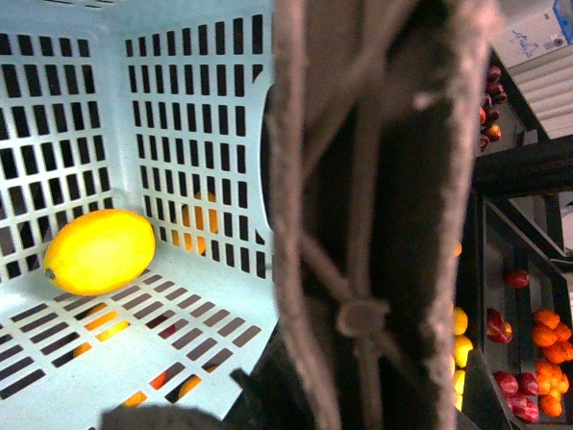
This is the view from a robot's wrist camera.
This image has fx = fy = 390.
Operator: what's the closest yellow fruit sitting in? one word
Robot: Basket
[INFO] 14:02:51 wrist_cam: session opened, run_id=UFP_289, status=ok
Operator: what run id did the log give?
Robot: UFP_289
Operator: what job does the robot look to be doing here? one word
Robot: Picking
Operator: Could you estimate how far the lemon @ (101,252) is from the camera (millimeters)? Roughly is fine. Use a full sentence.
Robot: The z-distance from the camera to the lemon @ (101,252) is 284 millimetres.
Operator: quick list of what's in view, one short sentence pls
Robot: A white slotted basket, a lemon, a blurry dark gripper part, and more yellow, orange and red fruit around it.
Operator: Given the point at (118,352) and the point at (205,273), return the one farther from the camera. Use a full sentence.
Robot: Comparing the point at (118,352) with the point at (205,273), the object at greater depth is the point at (205,273).
